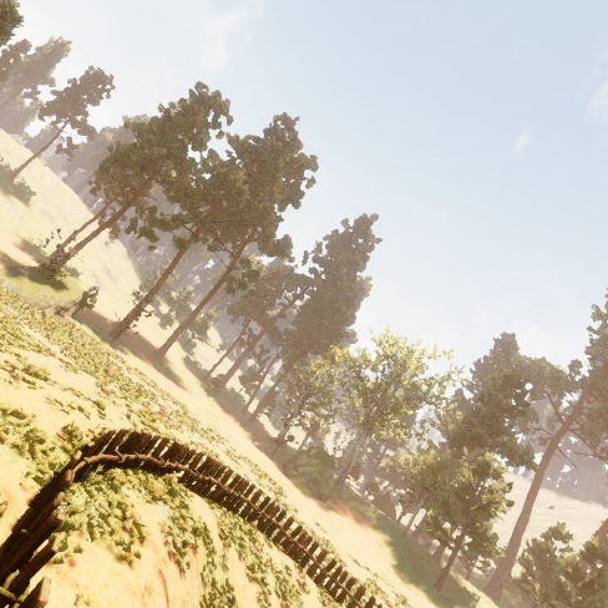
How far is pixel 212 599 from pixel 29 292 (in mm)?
26940

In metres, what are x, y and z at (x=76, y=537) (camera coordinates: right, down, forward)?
(-3.92, 3.98, 6.74)

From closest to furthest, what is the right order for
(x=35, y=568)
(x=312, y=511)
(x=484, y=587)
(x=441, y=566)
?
1. (x=35, y=568)
2. (x=312, y=511)
3. (x=441, y=566)
4. (x=484, y=587)

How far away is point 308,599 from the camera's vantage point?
17046 mm

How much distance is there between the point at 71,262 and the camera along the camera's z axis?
197 feet

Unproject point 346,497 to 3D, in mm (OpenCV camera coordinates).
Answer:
(4959, 23667, 51108)

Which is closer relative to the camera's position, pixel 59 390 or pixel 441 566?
pixel 59 390

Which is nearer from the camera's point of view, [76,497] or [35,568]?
[35,568]

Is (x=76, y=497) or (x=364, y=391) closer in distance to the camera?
(x=76, y=497)

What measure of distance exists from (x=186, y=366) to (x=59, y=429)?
56.5 metres

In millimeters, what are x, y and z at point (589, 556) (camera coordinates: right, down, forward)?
(26829, 23777, 41759)

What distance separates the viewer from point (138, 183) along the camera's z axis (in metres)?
54.9

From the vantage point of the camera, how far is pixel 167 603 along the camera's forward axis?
8.27m

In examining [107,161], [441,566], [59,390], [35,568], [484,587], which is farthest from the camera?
[484,587]

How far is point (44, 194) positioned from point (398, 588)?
79231 mm

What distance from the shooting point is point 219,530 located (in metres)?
13.9

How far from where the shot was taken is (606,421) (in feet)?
184

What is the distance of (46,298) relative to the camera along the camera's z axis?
2964 centimetres

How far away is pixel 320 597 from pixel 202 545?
9994 millimetres

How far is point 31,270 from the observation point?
30857 mm

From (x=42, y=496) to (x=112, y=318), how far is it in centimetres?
5261

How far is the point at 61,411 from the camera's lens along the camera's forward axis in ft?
33.2

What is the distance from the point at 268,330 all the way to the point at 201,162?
3422cm
